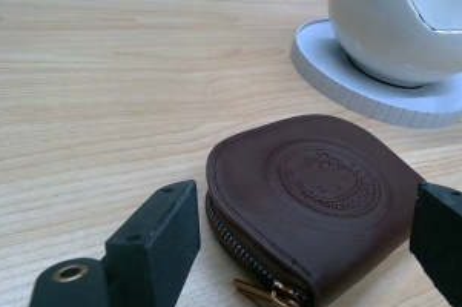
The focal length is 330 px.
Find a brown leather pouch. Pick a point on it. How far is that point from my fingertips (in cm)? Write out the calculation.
Where the fingertips would meet: at (301, 206), depth ≈ 11.4 cm
Brown leather pouch: at (310, 198), depth ≈ 14.3 cm
Ahead = object depth − fingertip depth = 14.3 − 11.4 = 2.9 cm
Right of the fingertips ≈ 0.6 cm
Down from the fingertips ≈ -0.1 cm
Distance = √(ahead² + right² + down²) = √(2.9² + 0.6² + (-0.1)²) = 3.0 cm
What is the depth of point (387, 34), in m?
0.226
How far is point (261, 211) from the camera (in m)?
0.132
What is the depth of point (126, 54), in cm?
24.7
